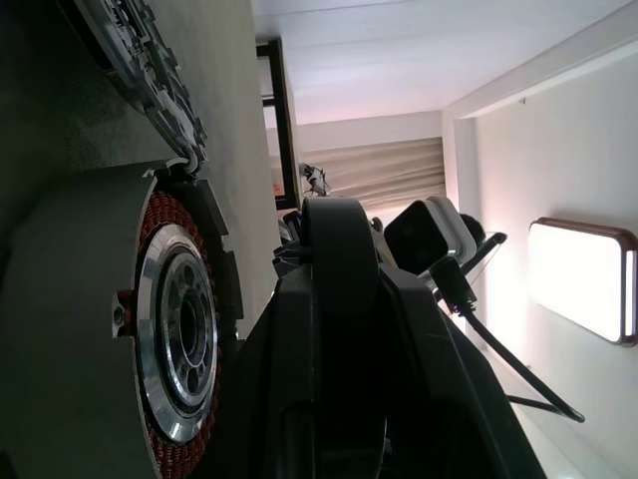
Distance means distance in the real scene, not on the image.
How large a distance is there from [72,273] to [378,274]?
0.225 feet

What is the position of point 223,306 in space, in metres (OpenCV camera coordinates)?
(-0.045, 0.032, 0.189)

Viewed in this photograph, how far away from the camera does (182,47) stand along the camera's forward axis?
272mm

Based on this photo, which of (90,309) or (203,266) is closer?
(90,309)

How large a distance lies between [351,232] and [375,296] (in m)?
0.02

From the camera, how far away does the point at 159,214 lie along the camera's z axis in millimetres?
129

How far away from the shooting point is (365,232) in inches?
3.77

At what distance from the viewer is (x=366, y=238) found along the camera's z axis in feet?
0.31

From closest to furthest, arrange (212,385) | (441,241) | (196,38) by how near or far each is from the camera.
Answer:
(212,385)
(441,241)
(196,38)

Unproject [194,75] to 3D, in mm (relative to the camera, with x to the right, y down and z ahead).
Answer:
(-93, -126, 295)

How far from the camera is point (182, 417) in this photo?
0.384 feet

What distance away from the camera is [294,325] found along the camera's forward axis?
70mm

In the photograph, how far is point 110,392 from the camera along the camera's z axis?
84 millimetres

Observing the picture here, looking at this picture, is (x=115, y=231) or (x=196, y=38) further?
(x=196, y=38)

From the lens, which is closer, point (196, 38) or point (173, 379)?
point (173, 379)

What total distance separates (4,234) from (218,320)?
99 mm

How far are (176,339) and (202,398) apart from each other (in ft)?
0.09

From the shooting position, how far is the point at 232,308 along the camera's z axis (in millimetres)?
192

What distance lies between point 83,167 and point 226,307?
0.301 ft

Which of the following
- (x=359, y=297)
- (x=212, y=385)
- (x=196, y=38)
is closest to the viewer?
(x=359, y=297)

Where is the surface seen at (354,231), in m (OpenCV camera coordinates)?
(0.009, -0.003, 0.096)

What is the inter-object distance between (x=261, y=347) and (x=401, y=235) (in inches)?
7.82

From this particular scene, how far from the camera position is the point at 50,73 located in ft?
0.36
